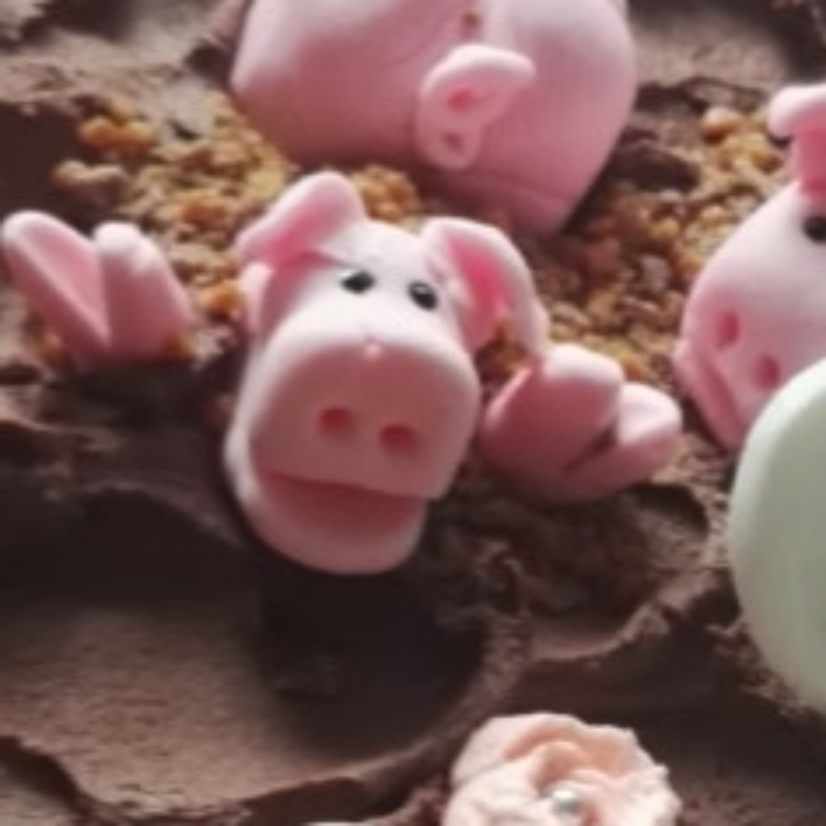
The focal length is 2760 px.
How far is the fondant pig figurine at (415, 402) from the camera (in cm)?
27.6
